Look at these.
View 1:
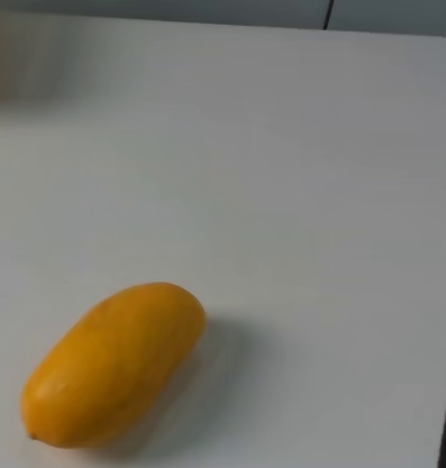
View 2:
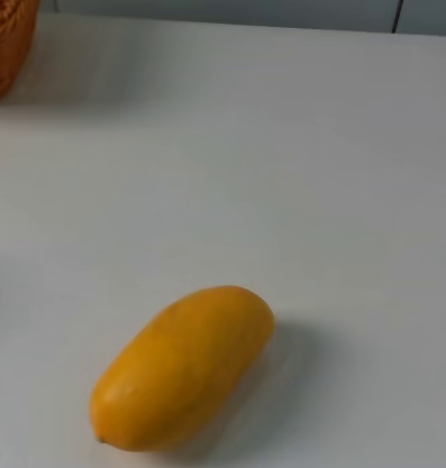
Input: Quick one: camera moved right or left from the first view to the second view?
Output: left
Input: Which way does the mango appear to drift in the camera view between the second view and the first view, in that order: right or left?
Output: left
